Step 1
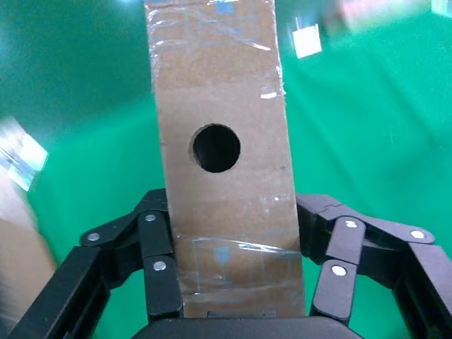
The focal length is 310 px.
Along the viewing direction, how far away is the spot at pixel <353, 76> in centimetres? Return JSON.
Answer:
{"value_cm": 74.7}
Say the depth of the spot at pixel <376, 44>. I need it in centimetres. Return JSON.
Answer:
{"value_cm": 79.5}
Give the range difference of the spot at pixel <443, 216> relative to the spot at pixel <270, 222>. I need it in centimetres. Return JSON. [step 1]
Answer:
{"value_cm": 60.0}
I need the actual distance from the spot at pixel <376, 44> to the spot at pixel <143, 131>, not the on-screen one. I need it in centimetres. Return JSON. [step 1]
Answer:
{"value_cm": 62.9}
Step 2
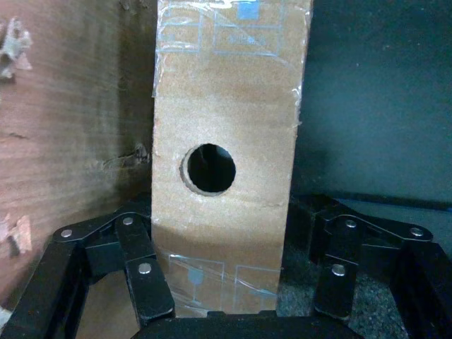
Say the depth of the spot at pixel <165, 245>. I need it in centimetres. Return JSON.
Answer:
{"value_cm": 11.9}
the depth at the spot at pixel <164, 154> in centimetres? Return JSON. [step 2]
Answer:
{"value_cm": 11.4}
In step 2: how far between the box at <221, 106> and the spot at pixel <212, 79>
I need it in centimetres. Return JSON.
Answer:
{"value_cm": 1.0}
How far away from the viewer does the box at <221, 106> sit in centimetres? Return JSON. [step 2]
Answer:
{"value_cm": 10.9}
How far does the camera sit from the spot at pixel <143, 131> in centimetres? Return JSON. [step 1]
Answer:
{"value_cm": 55.0}
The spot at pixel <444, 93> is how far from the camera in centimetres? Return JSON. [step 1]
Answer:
{"value_cm": 81.6}
